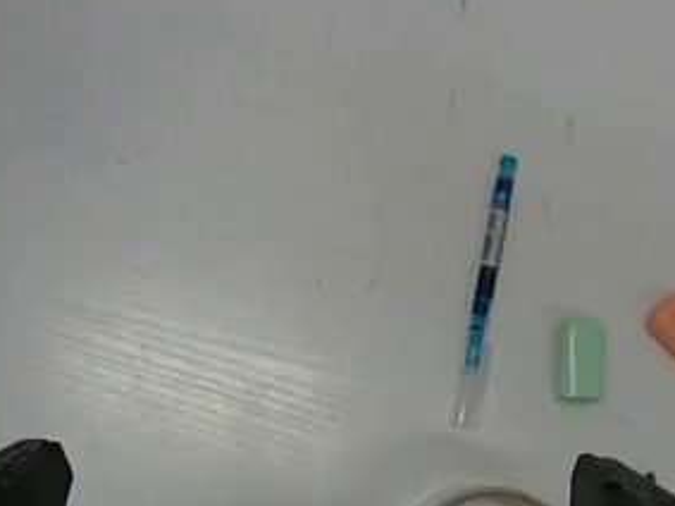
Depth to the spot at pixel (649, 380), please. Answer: 0.476 m.
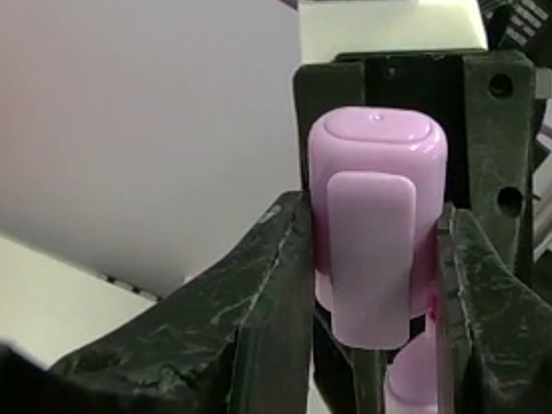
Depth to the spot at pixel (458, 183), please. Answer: 0.232 m.
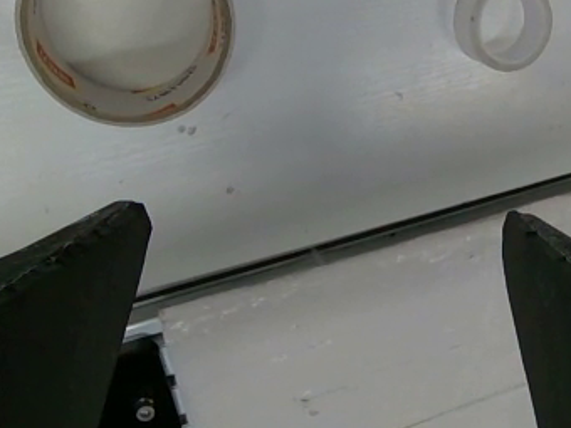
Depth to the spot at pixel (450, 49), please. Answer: 0.348 m.
